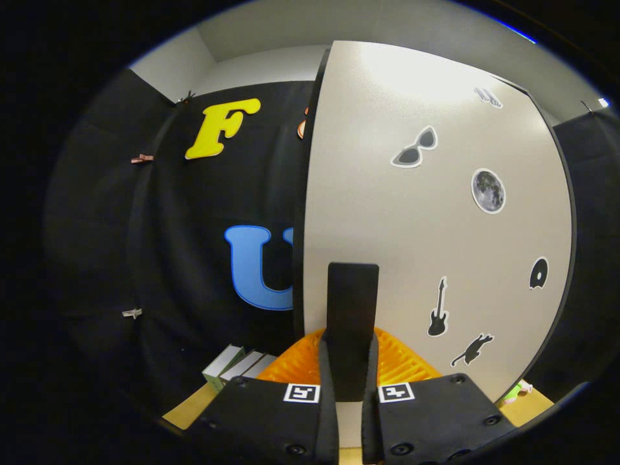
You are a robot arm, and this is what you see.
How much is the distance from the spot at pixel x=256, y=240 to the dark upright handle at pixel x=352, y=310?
Around 56.1 centimetres.
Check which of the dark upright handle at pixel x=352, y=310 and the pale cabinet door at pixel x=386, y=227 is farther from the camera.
The pale cabinet door.
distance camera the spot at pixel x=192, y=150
Around 65.4 centimetres.
